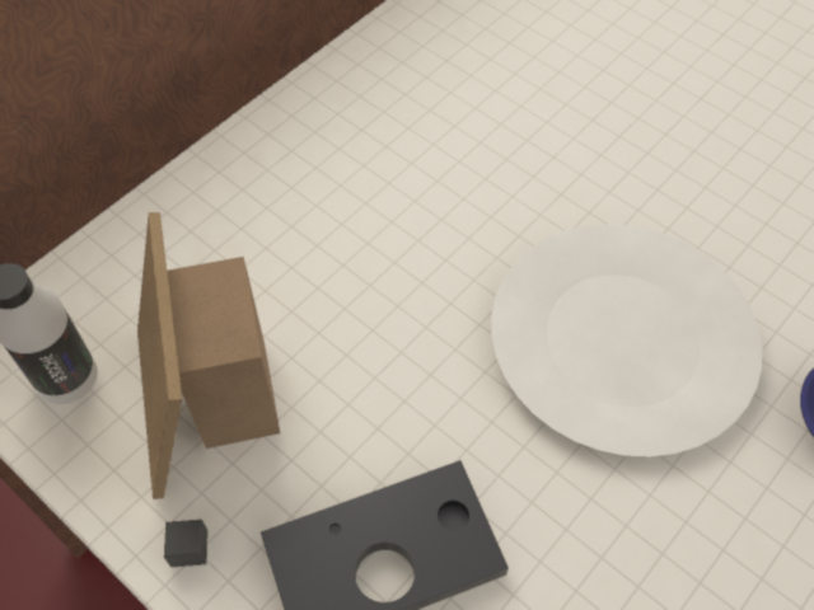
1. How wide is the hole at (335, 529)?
0.9 centimetres
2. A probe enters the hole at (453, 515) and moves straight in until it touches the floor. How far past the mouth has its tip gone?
1.1 centimetres
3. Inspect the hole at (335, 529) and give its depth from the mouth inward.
0.4 centimetres
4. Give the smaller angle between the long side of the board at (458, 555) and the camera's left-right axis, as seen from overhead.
21 degrees
